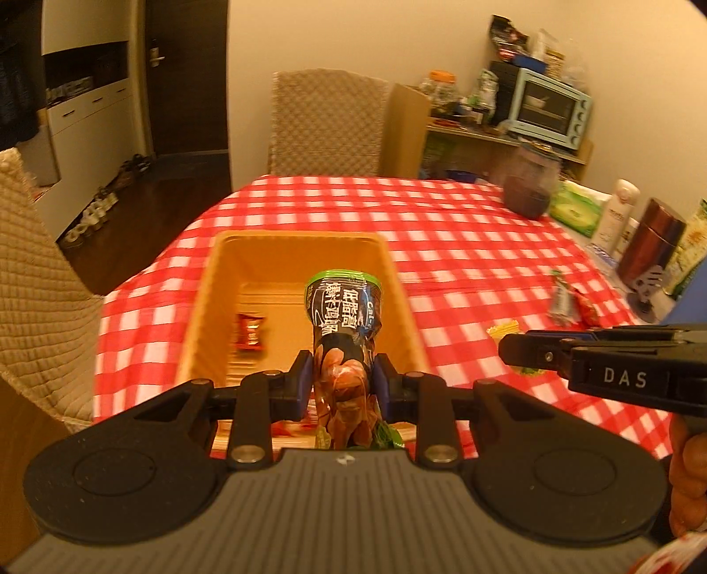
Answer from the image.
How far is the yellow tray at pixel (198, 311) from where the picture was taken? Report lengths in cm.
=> 29.9 centimetres
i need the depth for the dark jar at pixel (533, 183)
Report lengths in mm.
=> 633 millimetres
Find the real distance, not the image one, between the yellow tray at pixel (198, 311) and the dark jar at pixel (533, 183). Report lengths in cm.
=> 70.2 centimetres
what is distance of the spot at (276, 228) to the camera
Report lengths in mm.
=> 539 millimetres
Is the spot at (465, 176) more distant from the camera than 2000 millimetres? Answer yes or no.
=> No
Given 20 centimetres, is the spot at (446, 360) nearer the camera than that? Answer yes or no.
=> No
